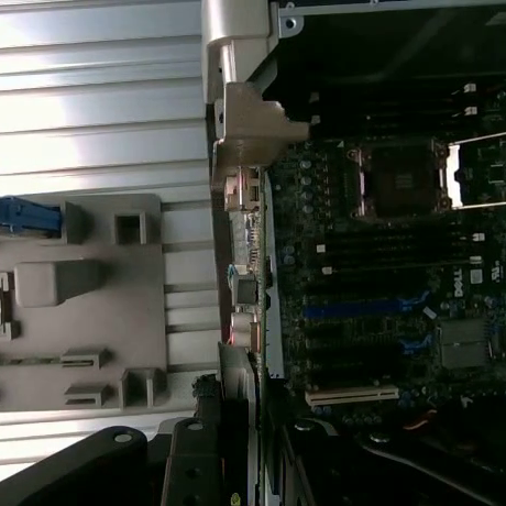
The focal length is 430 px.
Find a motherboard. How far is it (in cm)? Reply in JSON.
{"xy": [414, 297], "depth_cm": 40.6}
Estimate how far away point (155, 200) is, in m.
0.419
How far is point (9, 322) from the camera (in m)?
0.407
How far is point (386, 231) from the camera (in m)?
0.407
